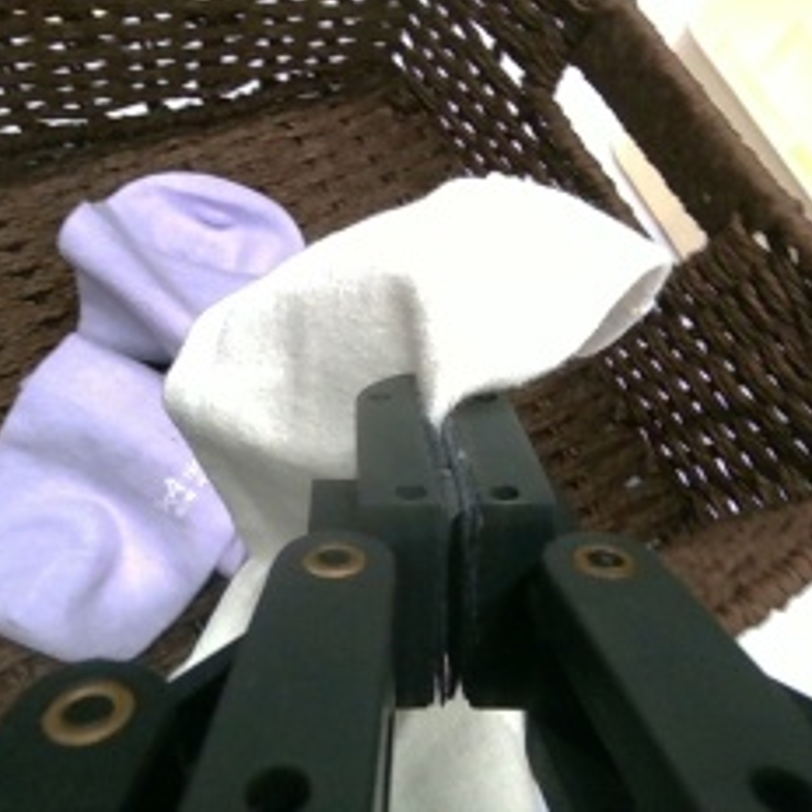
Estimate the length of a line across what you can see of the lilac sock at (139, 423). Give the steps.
Real size ≈ 17.9 cm
Endpoints: (52, 656), (229, 185)
Size in the image = √((229 − 52)² + (656 − 185)²) = 503 px
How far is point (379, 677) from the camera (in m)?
0.057
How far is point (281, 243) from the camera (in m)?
0.295
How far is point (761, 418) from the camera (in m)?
0.252
